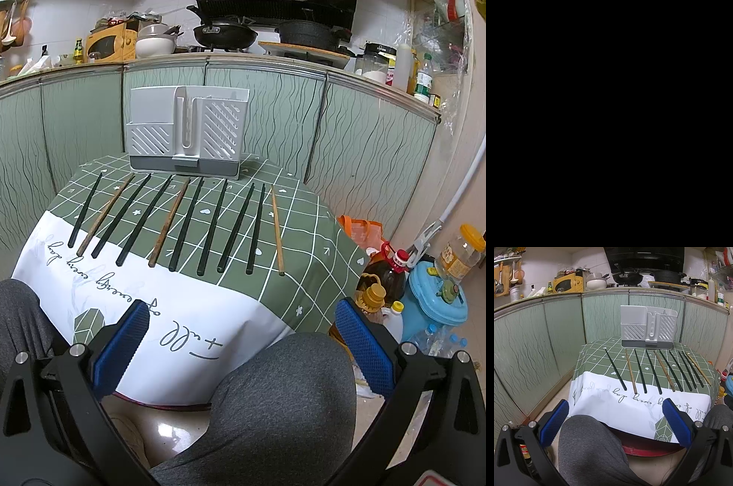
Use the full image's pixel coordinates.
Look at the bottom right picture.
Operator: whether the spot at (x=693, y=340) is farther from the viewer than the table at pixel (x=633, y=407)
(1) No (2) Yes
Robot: (2)
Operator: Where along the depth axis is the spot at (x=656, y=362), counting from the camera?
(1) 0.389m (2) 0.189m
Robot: (1)
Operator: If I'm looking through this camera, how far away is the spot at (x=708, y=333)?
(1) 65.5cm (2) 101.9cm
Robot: (1)
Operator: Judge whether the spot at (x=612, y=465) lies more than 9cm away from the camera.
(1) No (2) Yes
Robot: (2)
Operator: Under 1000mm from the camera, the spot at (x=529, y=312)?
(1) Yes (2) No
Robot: (1)
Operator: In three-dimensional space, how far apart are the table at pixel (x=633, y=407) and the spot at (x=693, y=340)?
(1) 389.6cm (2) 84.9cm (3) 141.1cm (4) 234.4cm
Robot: (2)
